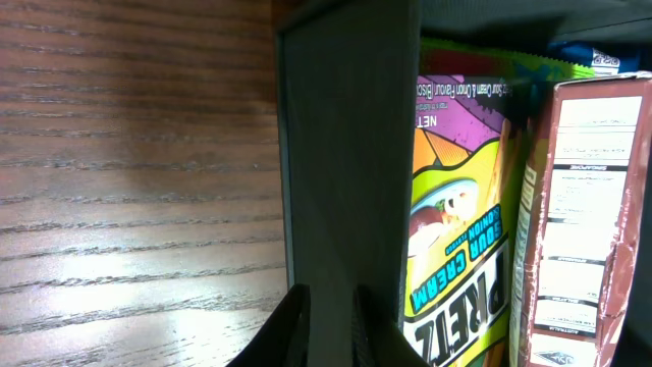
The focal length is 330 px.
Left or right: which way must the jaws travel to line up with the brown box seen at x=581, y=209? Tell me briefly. Right.
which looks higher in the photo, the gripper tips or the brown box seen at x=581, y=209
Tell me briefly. In the photo, the brown box seen at x=581, y=209 appears higher than the gripper tips.
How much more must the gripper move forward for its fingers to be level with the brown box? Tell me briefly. 1.4 in ahead.
